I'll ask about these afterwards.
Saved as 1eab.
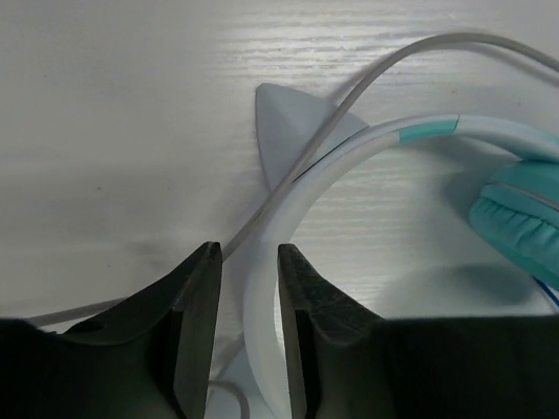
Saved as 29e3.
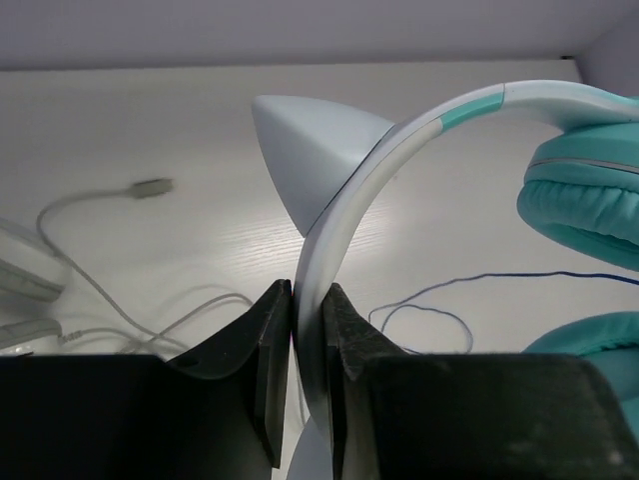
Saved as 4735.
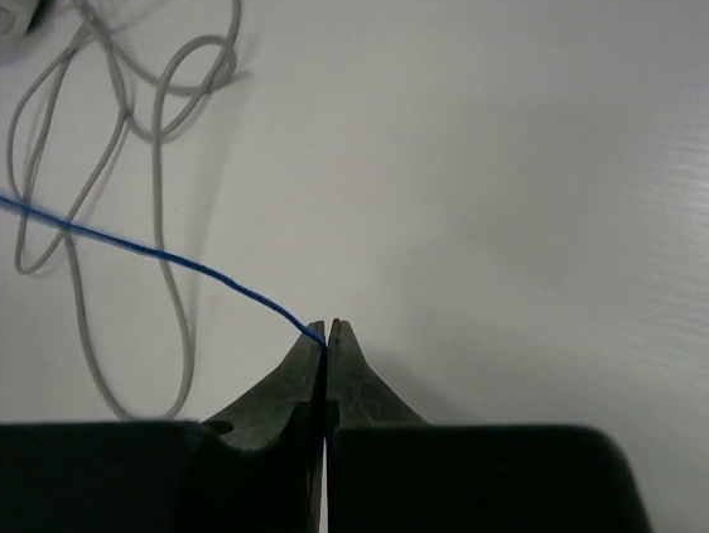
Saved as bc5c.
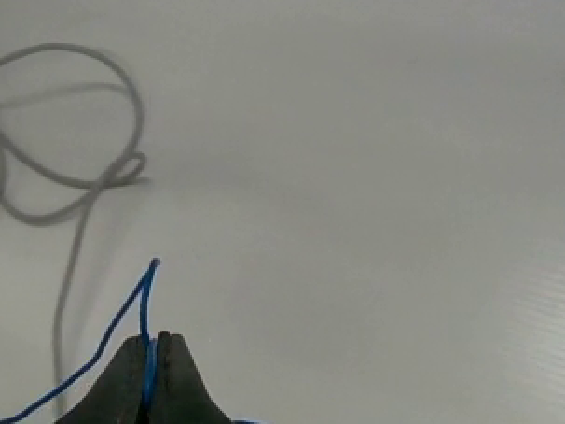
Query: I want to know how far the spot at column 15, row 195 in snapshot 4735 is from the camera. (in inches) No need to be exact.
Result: Maybe 15 in.
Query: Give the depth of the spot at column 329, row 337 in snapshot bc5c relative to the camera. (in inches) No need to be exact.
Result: About 14 in.
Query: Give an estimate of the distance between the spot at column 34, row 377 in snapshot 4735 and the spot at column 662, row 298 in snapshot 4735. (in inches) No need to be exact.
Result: Roughly 15 in in a straight line.
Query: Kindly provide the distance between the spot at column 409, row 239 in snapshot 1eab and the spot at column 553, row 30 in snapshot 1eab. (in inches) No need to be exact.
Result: That's roughly 5 in.
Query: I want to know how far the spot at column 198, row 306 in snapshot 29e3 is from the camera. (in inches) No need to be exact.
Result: Roughly 18 in from the viewpoint.
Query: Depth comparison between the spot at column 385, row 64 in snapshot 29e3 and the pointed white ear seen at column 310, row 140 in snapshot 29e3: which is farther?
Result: Looks like the spot at column 385, row 64 in snapshot 29e3.
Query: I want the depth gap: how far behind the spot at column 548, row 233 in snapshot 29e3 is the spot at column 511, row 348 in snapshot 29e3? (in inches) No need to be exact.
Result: by 17 in
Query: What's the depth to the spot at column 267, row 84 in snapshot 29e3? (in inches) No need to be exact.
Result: Around 22 in.
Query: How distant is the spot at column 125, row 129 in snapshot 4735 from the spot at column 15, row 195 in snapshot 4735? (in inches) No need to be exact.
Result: It comes to 6 in.
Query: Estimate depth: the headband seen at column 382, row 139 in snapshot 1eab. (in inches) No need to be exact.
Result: The depth is 7 in.
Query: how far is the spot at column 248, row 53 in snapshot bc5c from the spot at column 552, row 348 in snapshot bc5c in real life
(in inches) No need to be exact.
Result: I get 9 in.
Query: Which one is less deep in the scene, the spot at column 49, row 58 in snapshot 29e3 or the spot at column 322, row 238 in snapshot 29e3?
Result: The spot at column 322, row 238 in snapshot 29e3 is nearer.
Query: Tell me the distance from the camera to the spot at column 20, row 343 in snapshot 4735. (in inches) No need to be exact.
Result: It's about 14 in away.
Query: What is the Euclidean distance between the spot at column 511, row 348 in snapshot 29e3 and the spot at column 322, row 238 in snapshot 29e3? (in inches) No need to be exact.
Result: Around 22 in.
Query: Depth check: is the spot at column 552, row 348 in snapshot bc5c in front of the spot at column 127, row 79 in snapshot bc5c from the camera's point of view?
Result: Yes
